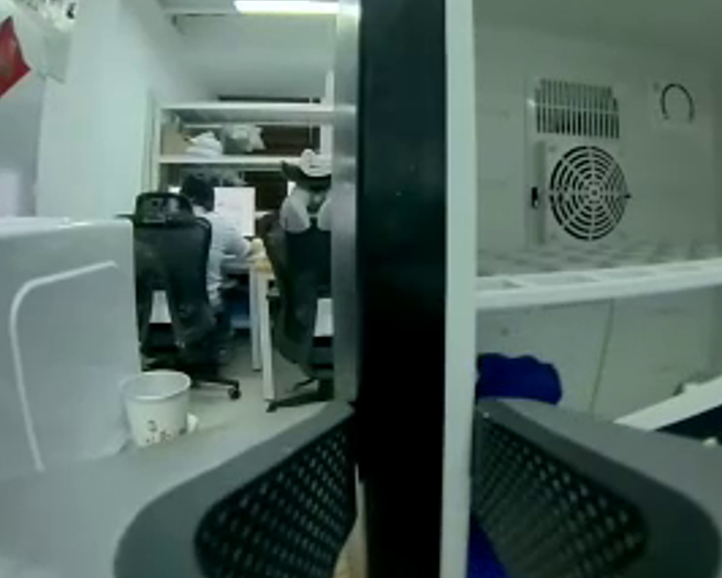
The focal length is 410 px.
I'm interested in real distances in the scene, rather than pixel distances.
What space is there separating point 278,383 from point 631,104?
247.3 centimetres

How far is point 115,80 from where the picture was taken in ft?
6.95

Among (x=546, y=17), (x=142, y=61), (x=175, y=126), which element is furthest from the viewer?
(x=175, y=126)

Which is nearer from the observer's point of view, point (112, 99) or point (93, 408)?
point (93, 408)

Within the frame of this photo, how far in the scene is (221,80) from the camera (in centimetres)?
343.1

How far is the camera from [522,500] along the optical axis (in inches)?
3.29

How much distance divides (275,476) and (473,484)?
0.06m

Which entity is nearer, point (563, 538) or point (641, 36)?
point (563, 538)

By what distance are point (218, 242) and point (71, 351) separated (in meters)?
2.26

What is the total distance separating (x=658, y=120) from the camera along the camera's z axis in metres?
0.30

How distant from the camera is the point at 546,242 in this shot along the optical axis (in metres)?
0.31

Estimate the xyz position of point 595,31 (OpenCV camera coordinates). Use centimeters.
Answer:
(19.6, -21.0, 26.2)

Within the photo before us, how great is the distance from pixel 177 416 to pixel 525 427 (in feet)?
1.31

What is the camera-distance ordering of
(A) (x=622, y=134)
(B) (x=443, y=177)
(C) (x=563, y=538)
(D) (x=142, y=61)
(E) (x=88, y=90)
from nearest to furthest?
(C) (x=563, y=538), (B) (x=443, y=177), (A) (x=622, y=134), (E) (x=88, y=90), (D) (x=142, y=61)

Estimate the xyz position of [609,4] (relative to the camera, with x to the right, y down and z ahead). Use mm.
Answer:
(183, -205, 220)

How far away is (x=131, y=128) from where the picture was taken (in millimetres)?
2509

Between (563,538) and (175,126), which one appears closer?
(563,538)

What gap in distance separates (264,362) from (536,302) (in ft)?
8.02

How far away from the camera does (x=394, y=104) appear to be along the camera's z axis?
0.09m

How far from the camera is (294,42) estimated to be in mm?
3300

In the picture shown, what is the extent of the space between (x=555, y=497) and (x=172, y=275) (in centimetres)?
213.0

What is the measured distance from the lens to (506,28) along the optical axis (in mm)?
272

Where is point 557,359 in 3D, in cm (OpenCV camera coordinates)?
(16.9, 6.7, 33.9)
